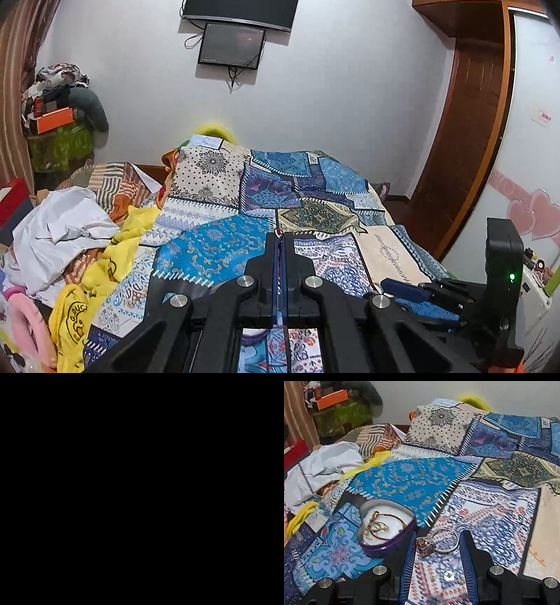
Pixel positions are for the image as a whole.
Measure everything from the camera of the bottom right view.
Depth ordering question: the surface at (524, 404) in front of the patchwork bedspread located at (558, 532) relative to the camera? No.
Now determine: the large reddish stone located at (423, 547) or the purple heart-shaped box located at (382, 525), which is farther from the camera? The purple heart-shaped box lies farther out.
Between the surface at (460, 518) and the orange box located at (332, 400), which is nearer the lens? The surface at (460, 518), I think.
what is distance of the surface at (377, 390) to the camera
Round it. I'd estimate 156 cm.
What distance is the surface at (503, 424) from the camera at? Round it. Depth: 65 cm.
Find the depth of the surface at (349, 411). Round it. Estimated at 143 cm.
